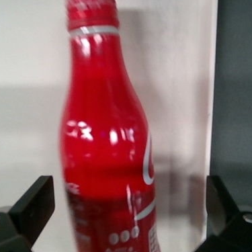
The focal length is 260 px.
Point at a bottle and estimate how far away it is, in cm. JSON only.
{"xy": [107, 132], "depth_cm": 13.3}
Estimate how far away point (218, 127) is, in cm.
18.4
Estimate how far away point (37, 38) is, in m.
0.19
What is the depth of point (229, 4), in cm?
17.7
